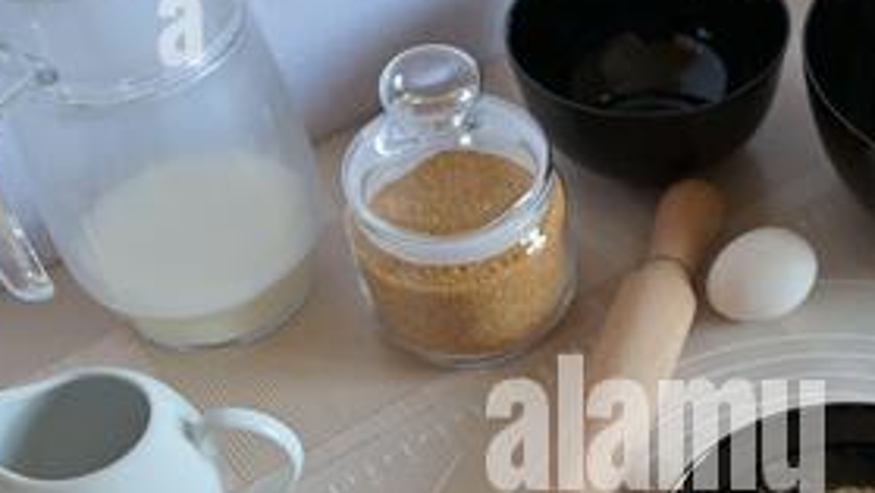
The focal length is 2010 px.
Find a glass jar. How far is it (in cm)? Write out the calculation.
Pixel: (456, 215)
Edge pixels: (418, 48), (490, 362)
Span in the image = √((490 - 418)² + (362 - 48)²) = 322 px
Physical span ≈ 15.0 cm
Depth = focal length × physical span / span in the image = 2010 × 15.0 / 322 = 93.6 cm
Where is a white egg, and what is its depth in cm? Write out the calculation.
Pixel: (763, 274)
Edge pixels: (710, 299), (813, 252)
Span in the image = √((813 - 710)² + (299 - 252)²) = 113 px
Physical span ≈ 5.5 cm
Depth = focal length × physical span / span in the image = 2010 × 5.5 / 113 = 97.8 cm
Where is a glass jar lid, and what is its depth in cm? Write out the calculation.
Pixel: (434, 130)
Edge pixels: (393, 61), (500, 249)
Span in the image = √((500 - 393)² + (249 - 61)²) = 216 px
Physical span ≈ 10.1 cm
Depth = focal length × physical span / span in the image = 2010 × 10.1 / 216 = 94.0 cm
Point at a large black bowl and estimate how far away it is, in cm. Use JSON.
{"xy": [864, 466], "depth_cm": 89.7}
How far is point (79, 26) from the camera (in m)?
0.861
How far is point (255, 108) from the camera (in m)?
0.939
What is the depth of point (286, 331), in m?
0.991
